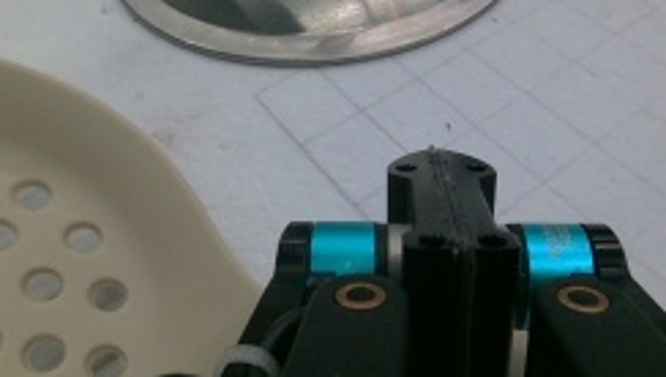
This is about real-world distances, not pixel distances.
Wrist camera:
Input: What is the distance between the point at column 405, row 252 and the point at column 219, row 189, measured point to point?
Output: Approximately 3.3in.
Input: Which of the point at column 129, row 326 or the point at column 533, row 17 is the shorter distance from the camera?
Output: That's the point at column 129, row 326.
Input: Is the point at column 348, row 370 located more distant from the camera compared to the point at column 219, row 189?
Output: no
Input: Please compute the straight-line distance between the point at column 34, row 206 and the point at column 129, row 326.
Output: Approximately 1.0in.
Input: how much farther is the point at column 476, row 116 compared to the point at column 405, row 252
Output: Close to 3.3in.
